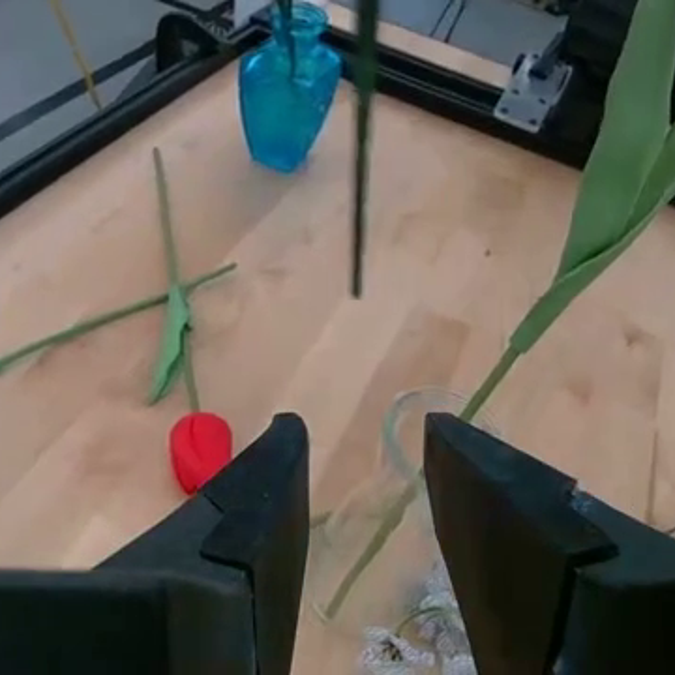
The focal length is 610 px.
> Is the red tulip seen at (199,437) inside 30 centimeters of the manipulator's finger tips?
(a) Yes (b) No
a
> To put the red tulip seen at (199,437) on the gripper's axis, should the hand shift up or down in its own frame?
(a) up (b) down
b
